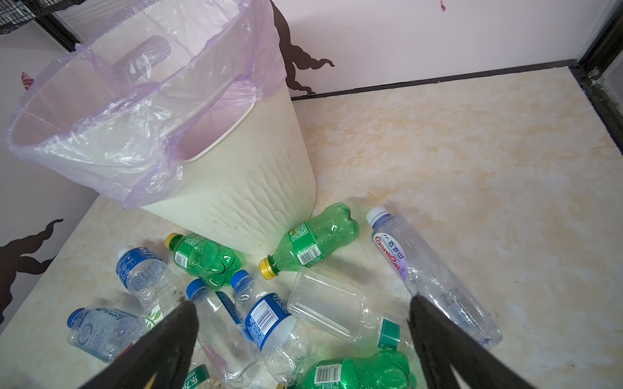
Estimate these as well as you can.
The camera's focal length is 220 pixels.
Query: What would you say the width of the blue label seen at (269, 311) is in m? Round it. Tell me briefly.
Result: The blue label seen at (269, 311) measures 0.04 metres across.
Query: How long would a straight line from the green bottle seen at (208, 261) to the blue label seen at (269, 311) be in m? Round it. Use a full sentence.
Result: The actual distance between the green bottle seen at (208, 261) and the blue label seen at (269, 311) is close to 0.13 metres.
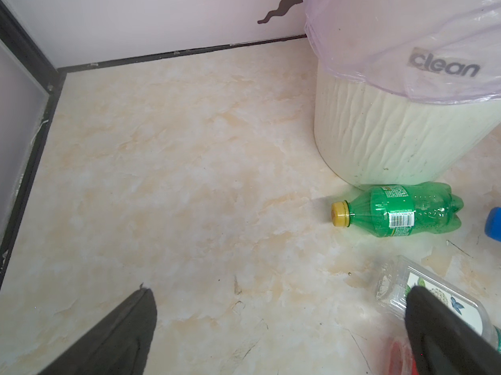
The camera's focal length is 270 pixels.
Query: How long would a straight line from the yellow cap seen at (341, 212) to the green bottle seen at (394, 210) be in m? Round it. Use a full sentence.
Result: The actual distance between the yellow cap seen at (341, 212) and the green bottle seen at (394, 210) is close to 0.06 metres.
